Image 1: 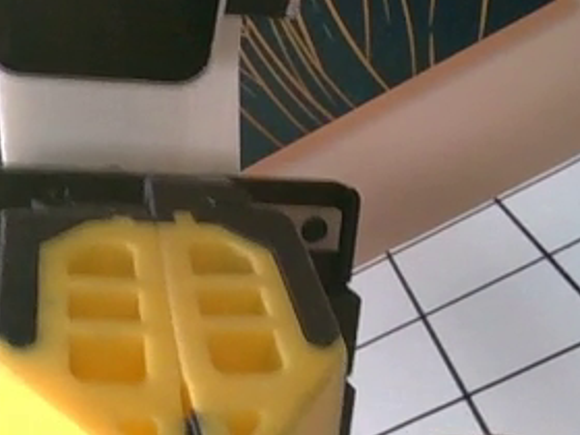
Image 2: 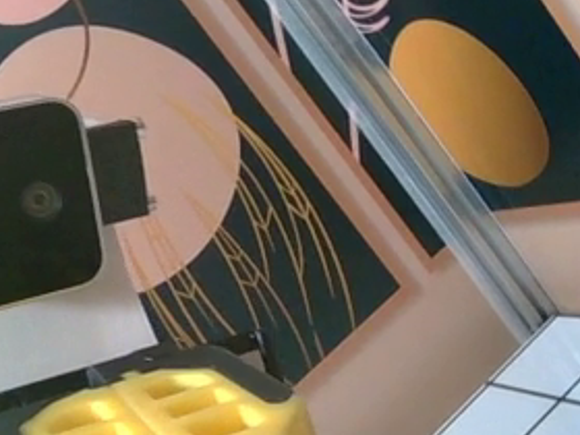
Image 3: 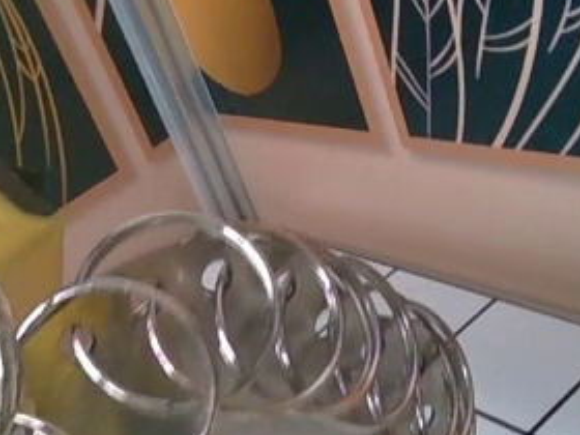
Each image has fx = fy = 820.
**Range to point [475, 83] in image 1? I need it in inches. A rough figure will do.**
29 inches

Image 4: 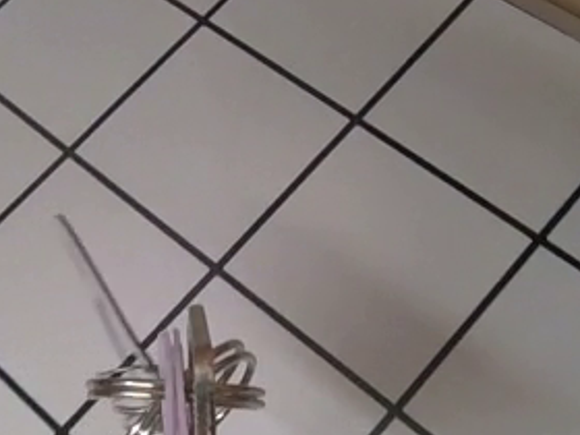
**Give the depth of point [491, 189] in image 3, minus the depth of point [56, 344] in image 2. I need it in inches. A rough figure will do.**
17 inches

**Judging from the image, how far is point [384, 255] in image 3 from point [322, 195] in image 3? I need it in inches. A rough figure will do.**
3 inches

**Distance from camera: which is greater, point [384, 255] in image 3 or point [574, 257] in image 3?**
point [384, 255] in image 3

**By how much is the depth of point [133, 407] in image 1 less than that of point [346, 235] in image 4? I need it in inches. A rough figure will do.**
11 inches

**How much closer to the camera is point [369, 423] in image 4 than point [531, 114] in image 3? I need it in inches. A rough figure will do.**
8 inches

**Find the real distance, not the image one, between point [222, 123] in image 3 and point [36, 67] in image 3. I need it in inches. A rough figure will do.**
8 inches

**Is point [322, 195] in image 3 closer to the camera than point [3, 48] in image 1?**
no

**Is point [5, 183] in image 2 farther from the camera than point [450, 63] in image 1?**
no

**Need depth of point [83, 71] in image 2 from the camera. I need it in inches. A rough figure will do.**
30 inches

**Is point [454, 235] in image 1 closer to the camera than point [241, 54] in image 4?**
no

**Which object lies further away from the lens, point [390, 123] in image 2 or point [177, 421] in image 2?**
point [390, 123] in image 2

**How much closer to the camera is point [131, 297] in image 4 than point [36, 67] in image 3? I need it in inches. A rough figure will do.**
15 inches

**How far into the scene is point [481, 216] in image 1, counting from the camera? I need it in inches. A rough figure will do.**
28 inches

